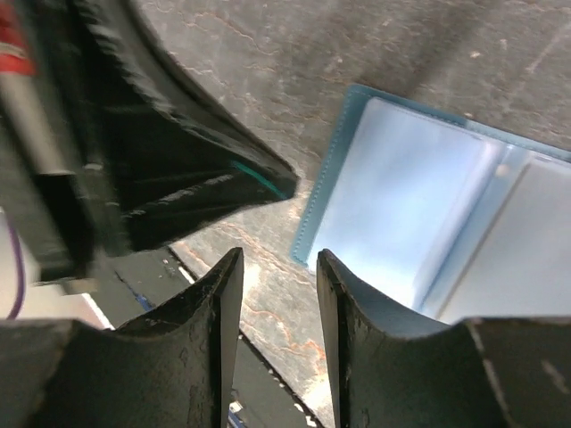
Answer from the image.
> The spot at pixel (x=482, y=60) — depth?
around 154 millimetres
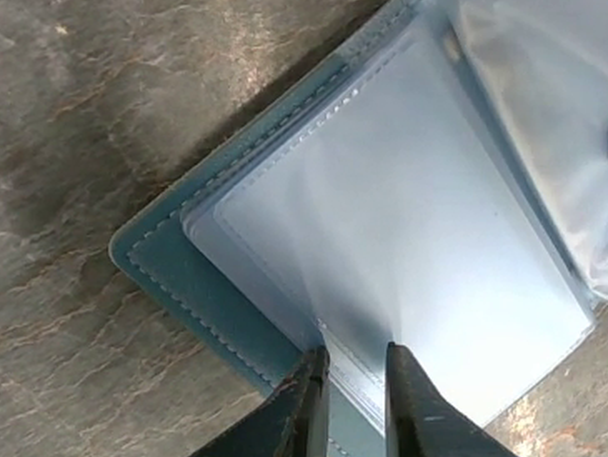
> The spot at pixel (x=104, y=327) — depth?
around 134 millimetres
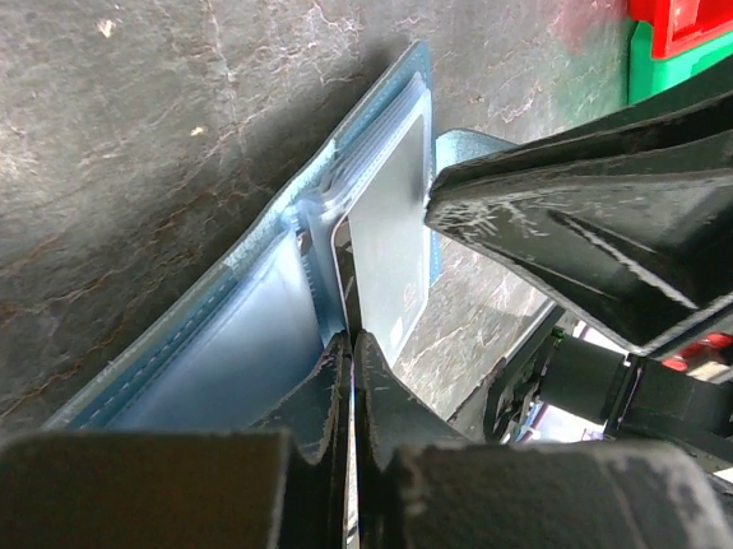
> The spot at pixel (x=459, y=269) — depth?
around 251 millimetres
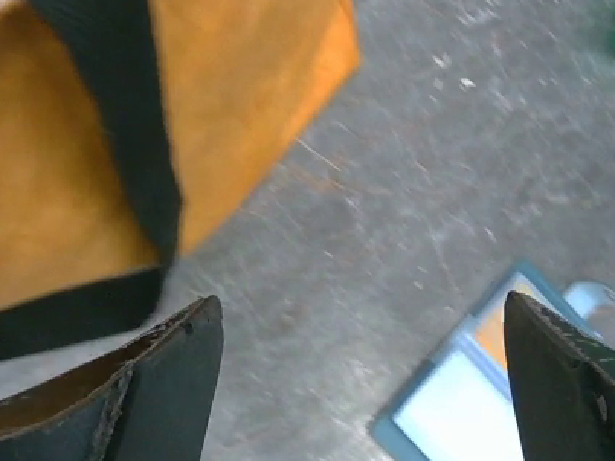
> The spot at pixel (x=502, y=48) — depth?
around 442 millimetres
